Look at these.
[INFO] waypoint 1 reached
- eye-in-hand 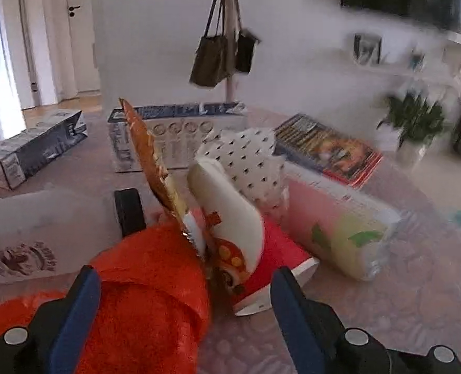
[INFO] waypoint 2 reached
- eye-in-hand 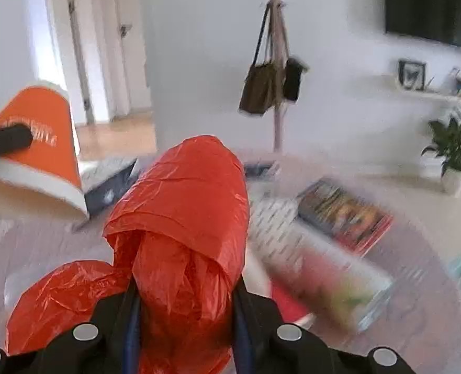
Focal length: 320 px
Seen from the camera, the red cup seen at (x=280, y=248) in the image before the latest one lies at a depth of 155 millimetres.
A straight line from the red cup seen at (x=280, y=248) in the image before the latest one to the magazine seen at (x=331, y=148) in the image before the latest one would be 131 millimetres long.
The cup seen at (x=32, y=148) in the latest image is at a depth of 178 millimetres.
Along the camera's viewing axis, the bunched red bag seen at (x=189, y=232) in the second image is 97 millimetres out.
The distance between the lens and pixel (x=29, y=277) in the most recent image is 284 millimetres.
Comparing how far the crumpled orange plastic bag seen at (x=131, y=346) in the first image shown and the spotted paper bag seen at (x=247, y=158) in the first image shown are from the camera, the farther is the spotted paper bag.
